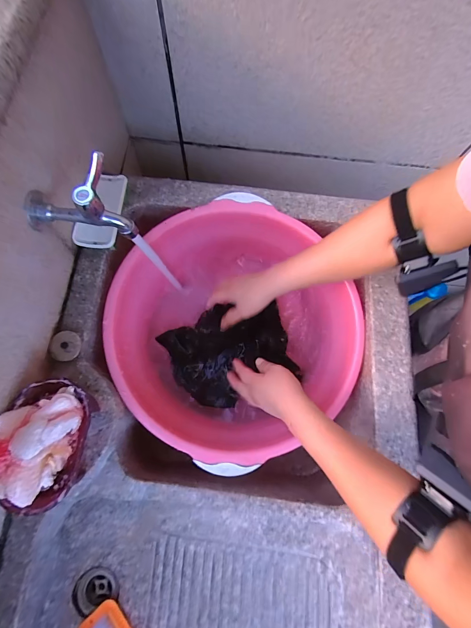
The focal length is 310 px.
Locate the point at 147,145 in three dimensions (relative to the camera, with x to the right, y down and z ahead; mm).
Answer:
(-207, -398, 725)

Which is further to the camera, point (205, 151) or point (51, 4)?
point (205, 151)

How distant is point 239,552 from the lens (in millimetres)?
451

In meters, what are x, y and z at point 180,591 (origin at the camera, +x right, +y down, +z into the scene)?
(-0.081, 0.409, 0.452)

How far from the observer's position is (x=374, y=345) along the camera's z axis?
49.7 centimetres

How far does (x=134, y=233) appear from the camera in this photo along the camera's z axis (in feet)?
1.422

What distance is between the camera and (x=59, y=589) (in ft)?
1.494

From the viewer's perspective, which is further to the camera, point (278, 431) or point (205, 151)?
point (205, 151)

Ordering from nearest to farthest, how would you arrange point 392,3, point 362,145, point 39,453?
point 39,453 < point 392,3 < point 362,145

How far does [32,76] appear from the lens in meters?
0.369

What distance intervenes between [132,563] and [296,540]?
0.829ft

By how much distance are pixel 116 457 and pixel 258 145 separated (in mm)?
672

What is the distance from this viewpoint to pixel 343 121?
24.39 inches

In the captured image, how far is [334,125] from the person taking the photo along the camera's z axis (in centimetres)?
63.0

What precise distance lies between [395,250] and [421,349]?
20.0cm

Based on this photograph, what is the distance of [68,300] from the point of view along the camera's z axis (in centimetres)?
49.9

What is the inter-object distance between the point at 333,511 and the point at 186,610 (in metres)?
0.259

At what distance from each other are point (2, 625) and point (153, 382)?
0.347 m

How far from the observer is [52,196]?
0.439 meters

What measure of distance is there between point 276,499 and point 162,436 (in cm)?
19.3

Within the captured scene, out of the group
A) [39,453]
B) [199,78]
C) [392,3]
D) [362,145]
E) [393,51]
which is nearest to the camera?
[39,453]

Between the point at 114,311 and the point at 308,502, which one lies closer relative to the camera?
the point at 308,502

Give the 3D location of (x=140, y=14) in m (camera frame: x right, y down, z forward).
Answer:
(-0.149, -0.472, 0.484)
